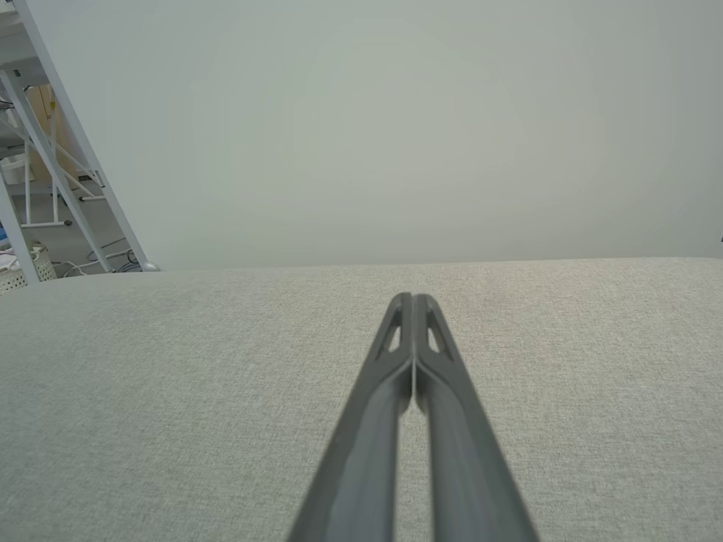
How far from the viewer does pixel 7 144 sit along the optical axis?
217.4 cm

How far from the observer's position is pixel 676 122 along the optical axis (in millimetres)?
485

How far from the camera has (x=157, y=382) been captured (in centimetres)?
32.6

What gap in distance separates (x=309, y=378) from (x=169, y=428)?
4.11 inches

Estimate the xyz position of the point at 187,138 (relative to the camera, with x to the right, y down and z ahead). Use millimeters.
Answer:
(-311, -238, 695)

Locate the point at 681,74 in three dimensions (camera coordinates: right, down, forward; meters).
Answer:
(0.443, -0.273, 0.455)

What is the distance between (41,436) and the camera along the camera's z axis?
29.8 centimetres

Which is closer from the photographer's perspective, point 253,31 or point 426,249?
point 253,31

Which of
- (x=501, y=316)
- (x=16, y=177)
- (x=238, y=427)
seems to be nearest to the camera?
(x=238, y=427)

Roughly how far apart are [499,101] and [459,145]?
8.7 cm

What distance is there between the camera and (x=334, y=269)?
0.483 metres

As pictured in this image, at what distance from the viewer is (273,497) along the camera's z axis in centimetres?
22.3

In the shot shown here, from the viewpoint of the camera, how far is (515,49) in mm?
495

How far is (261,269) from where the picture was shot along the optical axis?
519 mm

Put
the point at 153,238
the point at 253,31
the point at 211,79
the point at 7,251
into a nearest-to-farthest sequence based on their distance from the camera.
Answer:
the point at 253,31, the point at 211,79, the point at 153,238, the point at 7,251

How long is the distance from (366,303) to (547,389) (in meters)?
0.188

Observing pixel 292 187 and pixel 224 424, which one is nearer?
pixel 224 424

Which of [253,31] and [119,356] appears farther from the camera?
[253,31]

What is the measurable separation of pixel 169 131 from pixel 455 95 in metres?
0.508

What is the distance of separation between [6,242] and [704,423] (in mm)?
1981

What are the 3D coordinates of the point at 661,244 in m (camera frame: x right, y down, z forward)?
(0.515, -0.046, 0.580)

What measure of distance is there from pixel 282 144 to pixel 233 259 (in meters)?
0.286

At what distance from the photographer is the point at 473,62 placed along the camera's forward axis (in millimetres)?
516
